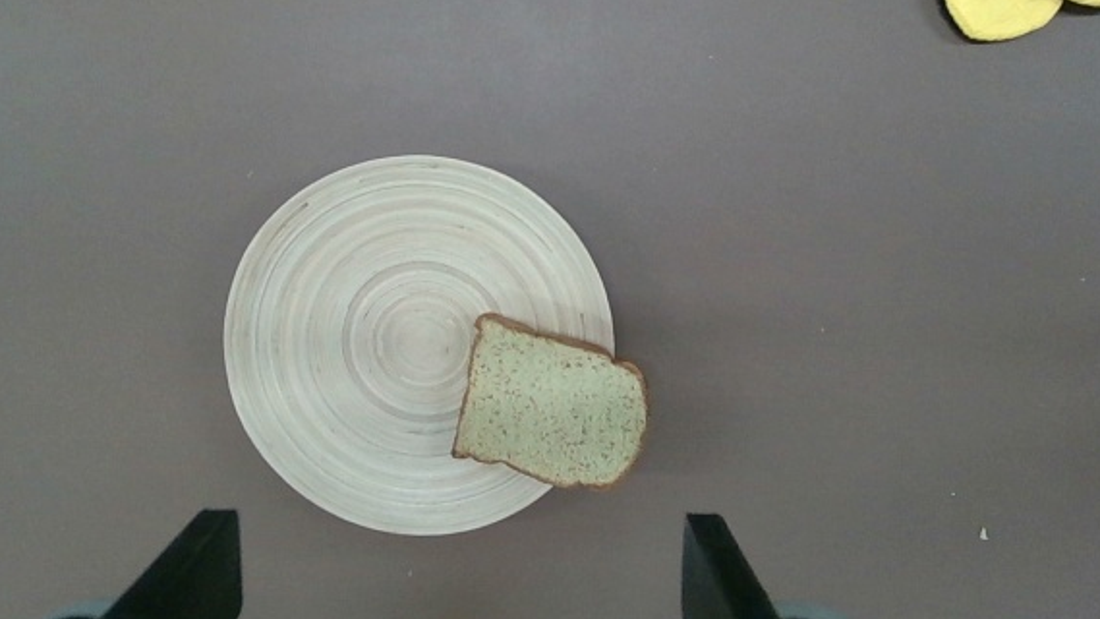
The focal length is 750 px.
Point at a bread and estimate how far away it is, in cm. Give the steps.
Pixel: (555, 411)
Edge pixels: (469, 383), (643, 435)
Size in pixels = √((643 - 469)² + (435 - 383)²) = 182 px
Real size ≈ 13.7 cm
Depth = focal length × real size / size in pixels = 750 × 13.7 / 182 = 56.5 cm
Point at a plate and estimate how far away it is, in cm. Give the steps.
Pixel: (362, 289)
Edge pixels: (331, 510), (489, 170)
Size in pixels = √((489 - 331)² + (510 - 170)²) = 375 px
Real size ≈ 29.5 cm
Depth = focal length × real size / size in pixels = 750 × 29.5 / 375 = 59.0 cm
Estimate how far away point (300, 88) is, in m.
0.584
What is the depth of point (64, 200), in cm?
59.6
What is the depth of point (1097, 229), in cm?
58.5
